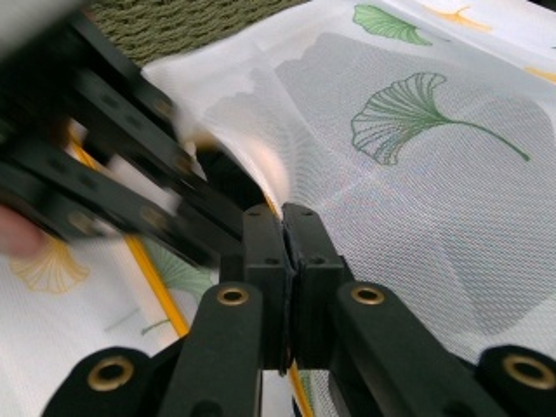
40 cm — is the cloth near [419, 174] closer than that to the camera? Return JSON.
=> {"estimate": true}
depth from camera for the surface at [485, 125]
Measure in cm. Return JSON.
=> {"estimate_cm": 29}
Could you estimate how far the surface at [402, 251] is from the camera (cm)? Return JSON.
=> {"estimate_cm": 22}
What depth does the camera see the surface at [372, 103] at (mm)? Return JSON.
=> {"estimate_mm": 289}
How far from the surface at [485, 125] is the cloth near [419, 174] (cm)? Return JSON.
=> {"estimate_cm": 8}
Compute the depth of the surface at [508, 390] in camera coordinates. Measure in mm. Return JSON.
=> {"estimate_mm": 55}
